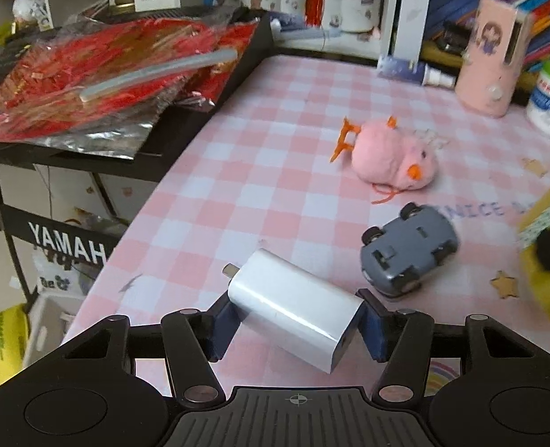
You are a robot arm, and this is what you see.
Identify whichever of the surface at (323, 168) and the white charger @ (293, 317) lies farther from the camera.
the surface at (323, 168)
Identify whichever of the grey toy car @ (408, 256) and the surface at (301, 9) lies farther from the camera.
the surface at (301, 9)
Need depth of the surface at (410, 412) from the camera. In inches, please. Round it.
Roughly 2 inches from the viewpoint.
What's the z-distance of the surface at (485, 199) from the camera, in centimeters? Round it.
27 centimeters.
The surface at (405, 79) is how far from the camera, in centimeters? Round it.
Close to 42 centimeters.
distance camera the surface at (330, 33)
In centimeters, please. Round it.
56 centimeters.
